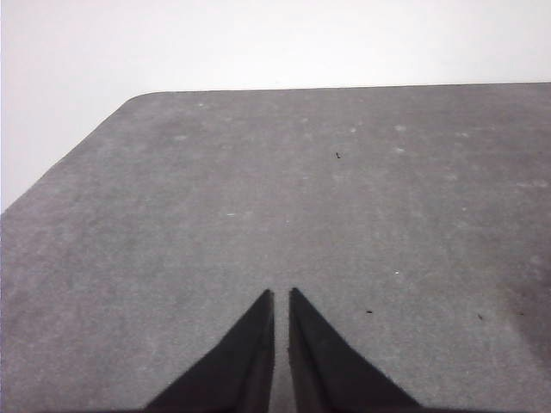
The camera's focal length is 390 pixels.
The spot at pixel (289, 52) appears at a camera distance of 0.68 meters.
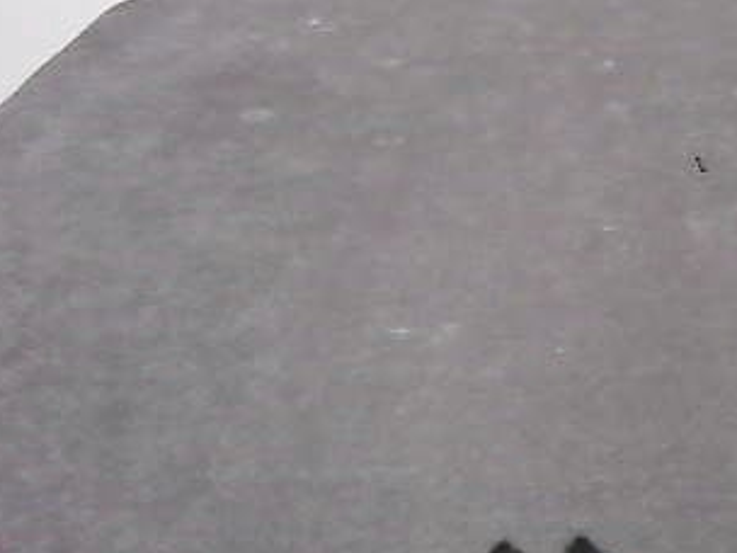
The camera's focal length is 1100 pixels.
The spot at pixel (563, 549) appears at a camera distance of 0.28 meters.
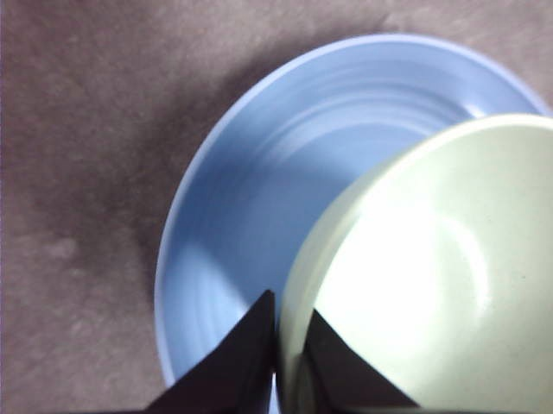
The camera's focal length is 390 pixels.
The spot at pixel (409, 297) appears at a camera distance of 0.15 meters.
